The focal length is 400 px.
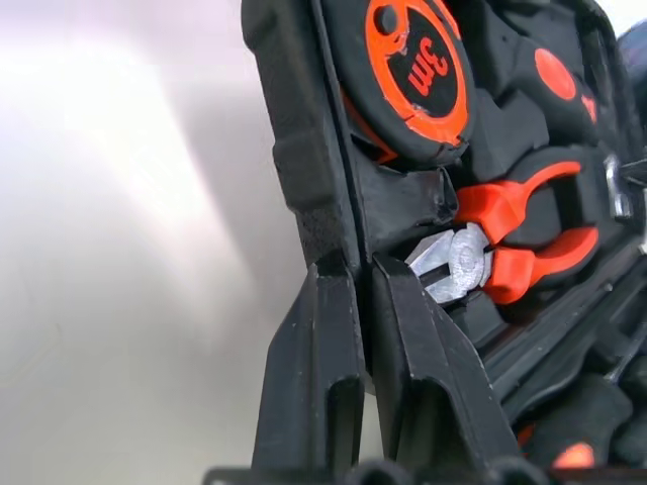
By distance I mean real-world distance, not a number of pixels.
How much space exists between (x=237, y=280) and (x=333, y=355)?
0.079 m

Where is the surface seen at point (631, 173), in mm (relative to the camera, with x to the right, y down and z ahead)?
(154, -35, 197)

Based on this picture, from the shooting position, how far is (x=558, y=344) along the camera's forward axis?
141mm

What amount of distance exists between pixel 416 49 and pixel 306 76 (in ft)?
0.128

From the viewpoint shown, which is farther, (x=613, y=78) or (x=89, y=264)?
(x=613, y=78)

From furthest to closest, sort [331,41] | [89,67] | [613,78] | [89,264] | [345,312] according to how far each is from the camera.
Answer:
[613,78], [89,67], [89,264], [331,41], [345,312]

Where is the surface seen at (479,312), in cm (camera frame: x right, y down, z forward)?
(4.9, 2.2, 12.5)

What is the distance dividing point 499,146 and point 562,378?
0.275 feet

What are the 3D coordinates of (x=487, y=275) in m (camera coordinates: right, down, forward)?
(0.054, 0.010, 0.130)

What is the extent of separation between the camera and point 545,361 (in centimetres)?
13.6

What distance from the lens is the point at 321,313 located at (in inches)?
2.75

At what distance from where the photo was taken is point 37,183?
125 mm

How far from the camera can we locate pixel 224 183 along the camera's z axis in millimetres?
156

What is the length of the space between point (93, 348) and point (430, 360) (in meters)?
0.090

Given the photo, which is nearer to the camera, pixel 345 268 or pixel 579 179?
pixel 345 268

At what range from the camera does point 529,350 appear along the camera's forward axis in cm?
13.1

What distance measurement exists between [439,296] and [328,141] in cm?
5.7

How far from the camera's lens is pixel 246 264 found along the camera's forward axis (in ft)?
0.459

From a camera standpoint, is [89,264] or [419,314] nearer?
[419,314]

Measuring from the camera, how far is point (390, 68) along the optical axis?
0.333ft

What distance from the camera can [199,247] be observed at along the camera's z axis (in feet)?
0.447

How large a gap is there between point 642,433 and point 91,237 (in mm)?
198

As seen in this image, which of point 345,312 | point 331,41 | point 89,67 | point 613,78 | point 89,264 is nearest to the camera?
point 345,312
